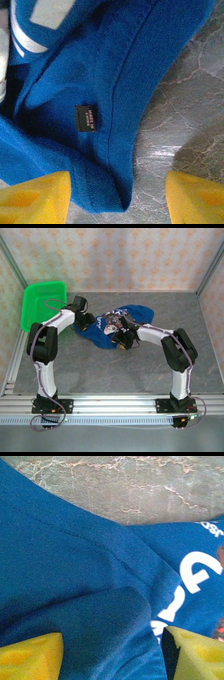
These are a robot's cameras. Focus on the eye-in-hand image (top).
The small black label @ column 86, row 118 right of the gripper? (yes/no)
No
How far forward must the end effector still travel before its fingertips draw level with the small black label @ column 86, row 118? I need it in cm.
1.6 centimetres
